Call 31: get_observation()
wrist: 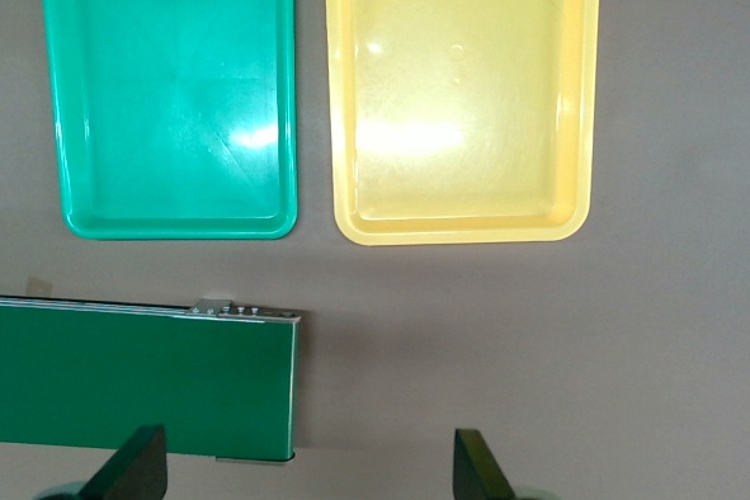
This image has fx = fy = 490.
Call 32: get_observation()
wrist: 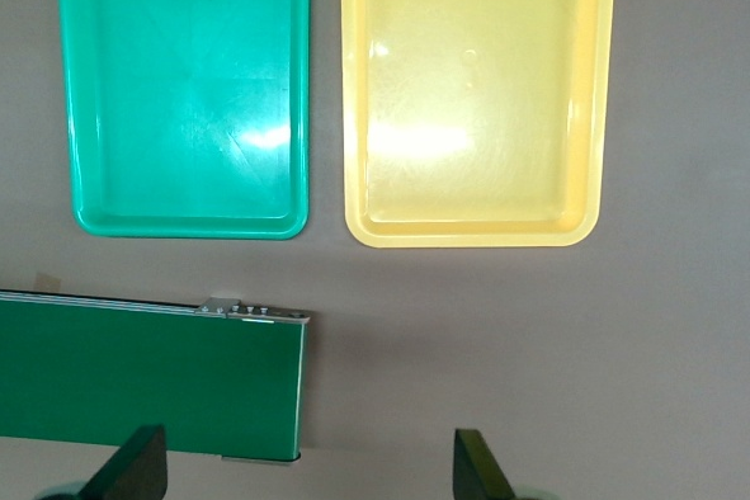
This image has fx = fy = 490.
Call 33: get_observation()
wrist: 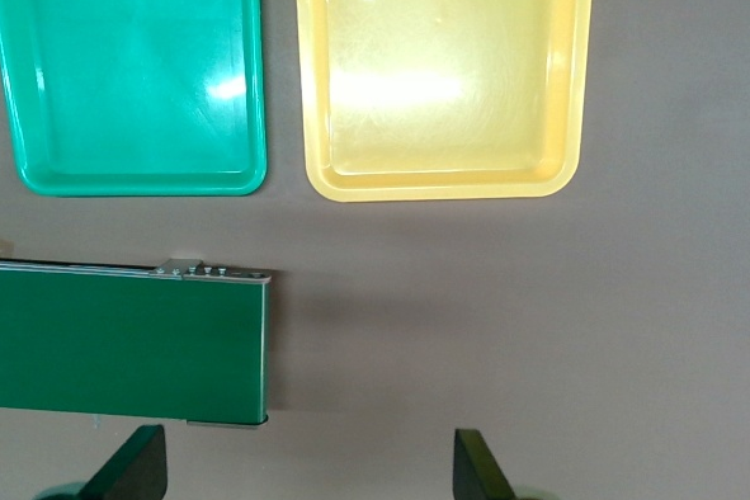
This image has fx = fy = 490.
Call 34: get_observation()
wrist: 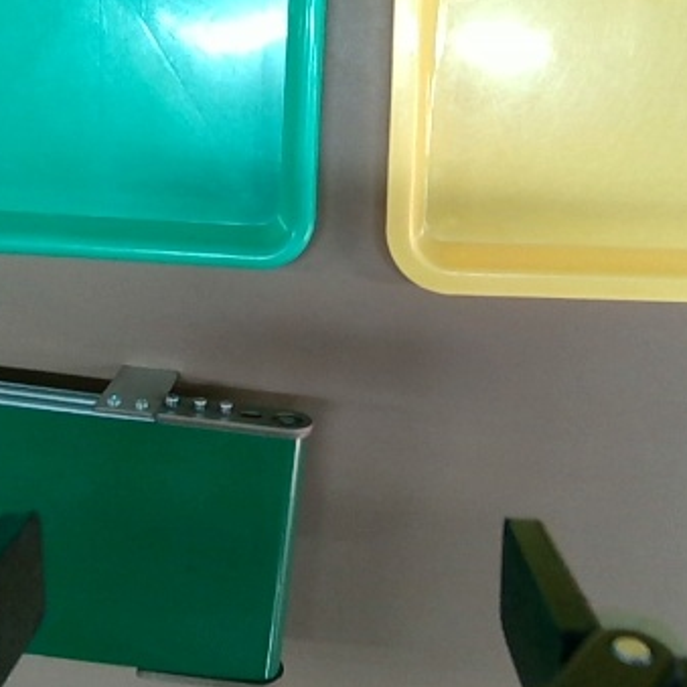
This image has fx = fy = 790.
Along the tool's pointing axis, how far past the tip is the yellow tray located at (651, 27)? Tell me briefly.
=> Roughly 28.4 centimeters.
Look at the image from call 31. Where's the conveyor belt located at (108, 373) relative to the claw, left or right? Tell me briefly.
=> Easy: left.
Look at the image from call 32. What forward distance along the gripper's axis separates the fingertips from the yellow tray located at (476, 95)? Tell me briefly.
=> 37.6 centimeters in the pointing direction.
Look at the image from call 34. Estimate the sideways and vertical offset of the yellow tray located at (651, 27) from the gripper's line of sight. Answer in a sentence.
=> Shift 19.0 centimeters right and 15.2 centimeters up.
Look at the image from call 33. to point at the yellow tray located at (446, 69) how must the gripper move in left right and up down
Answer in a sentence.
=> Move 11.1 centimeters right and 21.1 centimeters up.
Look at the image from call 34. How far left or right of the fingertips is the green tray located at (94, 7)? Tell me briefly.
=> Around 11.9 centimeters left.
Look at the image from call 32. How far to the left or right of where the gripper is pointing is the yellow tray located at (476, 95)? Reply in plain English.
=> 15.1 centimeters right to line up with the yellow tray located at (476, 95).
